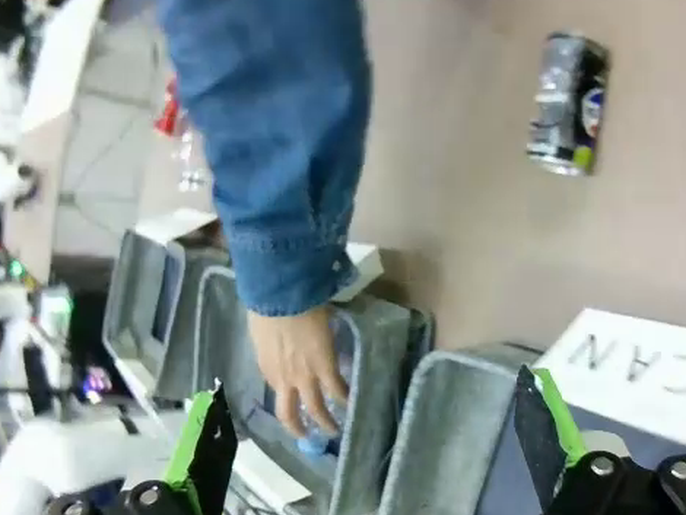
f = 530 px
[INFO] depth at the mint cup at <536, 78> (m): Not found
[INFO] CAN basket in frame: Yes
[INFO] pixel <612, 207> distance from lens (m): 0.400
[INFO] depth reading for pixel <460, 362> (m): 0.368
